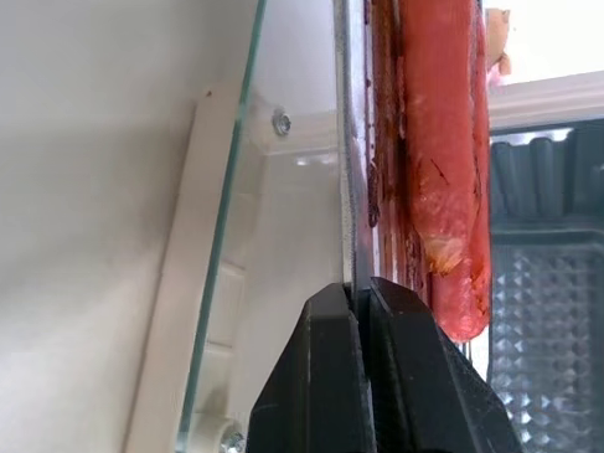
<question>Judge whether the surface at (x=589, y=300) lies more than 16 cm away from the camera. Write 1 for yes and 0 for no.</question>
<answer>1</answer>
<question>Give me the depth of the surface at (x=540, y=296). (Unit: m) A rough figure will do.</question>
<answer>0.39 m or so.</answer>
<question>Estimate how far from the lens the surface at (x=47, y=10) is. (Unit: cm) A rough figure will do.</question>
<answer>Approximately 17 cm.</answer>
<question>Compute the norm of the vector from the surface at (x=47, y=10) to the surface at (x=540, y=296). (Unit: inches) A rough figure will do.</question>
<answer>That's roughly 15 in.</answer>
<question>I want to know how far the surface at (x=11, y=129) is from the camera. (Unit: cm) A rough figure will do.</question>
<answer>The camera is 15 cm from the surface at (x=11, y=129).</answer>
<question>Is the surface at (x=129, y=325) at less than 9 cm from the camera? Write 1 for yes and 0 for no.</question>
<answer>0</answer>
